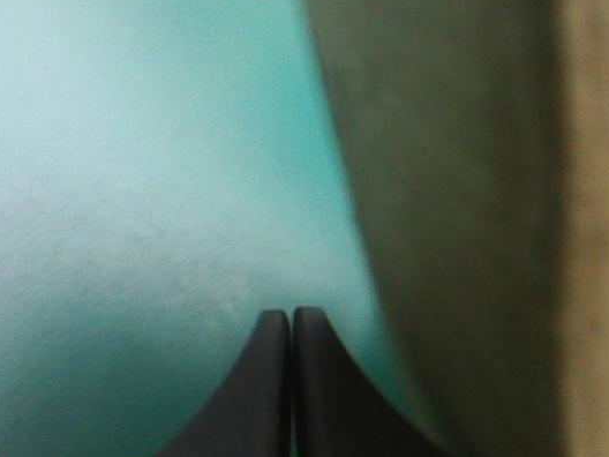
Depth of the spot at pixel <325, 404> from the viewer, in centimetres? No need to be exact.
Approx. 8cm
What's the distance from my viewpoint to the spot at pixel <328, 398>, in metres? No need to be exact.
Approx. 0.08m
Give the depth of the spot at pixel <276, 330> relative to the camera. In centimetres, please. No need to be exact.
Approx. 11cm
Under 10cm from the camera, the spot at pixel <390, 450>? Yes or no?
Yes
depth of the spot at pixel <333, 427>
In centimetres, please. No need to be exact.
Approx. 8cm
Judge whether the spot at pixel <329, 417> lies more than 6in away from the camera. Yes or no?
No
